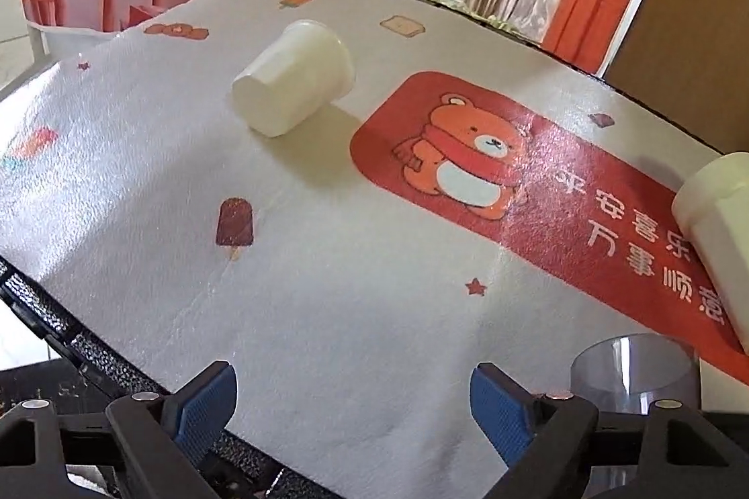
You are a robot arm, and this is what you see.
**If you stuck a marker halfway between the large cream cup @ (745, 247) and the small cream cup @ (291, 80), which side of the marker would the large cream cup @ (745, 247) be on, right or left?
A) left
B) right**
B

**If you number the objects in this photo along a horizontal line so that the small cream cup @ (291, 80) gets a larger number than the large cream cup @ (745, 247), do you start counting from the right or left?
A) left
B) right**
B

